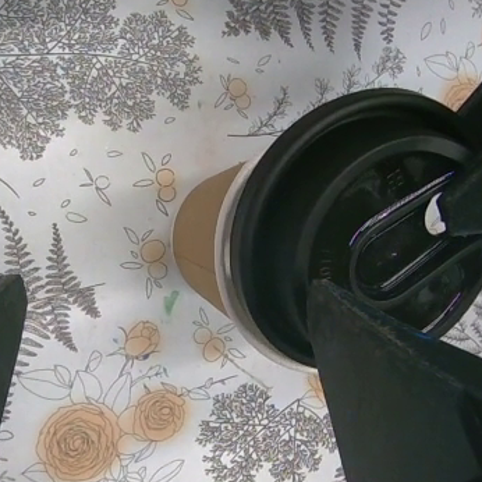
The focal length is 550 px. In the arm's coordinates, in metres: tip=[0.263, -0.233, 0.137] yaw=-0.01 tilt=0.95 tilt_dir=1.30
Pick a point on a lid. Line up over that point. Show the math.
Lid: pixel (336, 199)
Going straight down, the gripper lands at: (81, 269)
Error right in the picture ≈ 0.042 m
Error up in the picture ≈ 0.025 m
Picture right, in the arm's axes = (cos(yaw), sin(yaw)) = (cos(-0.01), sin(-0.01)) = (1.000, -0.010)
Picture up, in the arm's axes = (-sin(yaw), cos(yaw)) = (0.010, 1.000)
Move = error right × picture right + error up × picture up = 0.042 × (1.000, -0.010) + 0.025 × (0.010, 1.000) = (0.042, 0.025) m
New position = tip + move = (0.263, -0.233) + (0.042, 0.025) = (0.305, -0.208) m
Length of the move = √(0.042² + 0.025²) = 0.049 m
Already lined up (within 0.02 m)? 0.049 ≥ 0.02, so no
